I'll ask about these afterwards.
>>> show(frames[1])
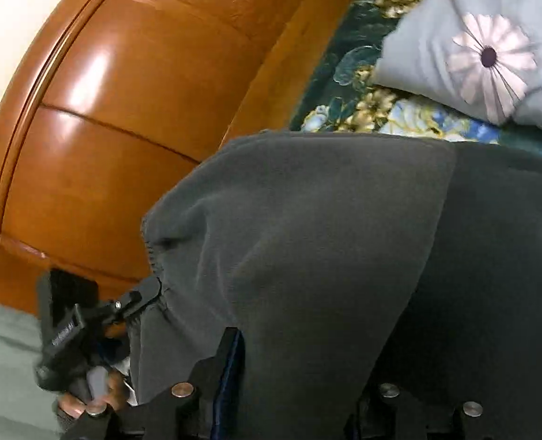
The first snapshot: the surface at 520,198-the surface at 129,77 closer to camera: surface at 520,198
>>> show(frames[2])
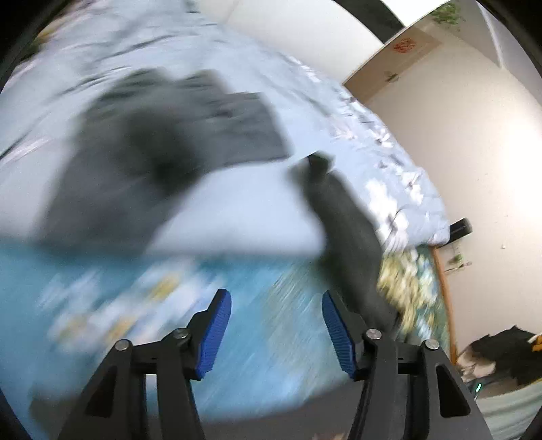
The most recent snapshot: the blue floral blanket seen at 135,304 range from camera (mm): 198
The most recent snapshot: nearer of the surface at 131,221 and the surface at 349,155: surface at 131,221
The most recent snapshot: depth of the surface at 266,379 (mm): 241
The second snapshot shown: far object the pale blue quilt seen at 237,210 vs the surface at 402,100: surface at 402,100
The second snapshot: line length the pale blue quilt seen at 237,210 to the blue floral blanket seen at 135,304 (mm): 187
